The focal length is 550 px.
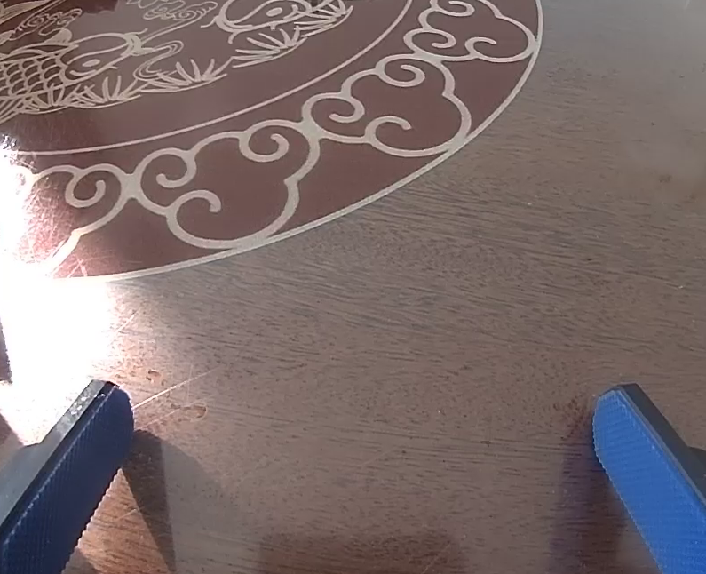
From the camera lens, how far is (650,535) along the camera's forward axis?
0.263ft

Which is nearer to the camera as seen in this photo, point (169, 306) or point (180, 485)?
point (180, 485)

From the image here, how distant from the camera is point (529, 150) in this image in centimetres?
15.5

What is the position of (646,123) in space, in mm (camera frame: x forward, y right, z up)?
(163, 101, 54)

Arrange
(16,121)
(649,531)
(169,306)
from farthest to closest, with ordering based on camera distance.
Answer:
(16,121) > (169,306) > (649,531)

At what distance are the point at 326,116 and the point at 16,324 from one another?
110mm

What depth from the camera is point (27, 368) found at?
4.71 inches

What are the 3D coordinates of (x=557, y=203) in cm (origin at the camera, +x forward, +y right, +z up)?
(14.5, 5.7, 2.3)

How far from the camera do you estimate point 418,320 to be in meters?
0.127

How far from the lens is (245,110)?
0.165m

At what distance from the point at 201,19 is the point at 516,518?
0.203 metres

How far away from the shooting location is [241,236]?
0.459 feet

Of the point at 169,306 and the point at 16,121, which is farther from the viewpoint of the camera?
the point at 16,121

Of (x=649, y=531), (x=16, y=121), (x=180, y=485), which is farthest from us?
(x=16, y=121)

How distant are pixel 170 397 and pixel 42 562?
0.174 ft

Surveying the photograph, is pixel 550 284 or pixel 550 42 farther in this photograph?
pixel 550 42

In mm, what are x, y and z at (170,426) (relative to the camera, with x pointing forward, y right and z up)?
(114, -40, -32)

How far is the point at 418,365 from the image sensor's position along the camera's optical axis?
122 millimetres

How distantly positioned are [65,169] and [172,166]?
0.125ft

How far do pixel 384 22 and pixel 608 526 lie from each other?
0.597ft

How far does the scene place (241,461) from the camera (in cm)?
11.1

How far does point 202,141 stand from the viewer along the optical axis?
0.158m
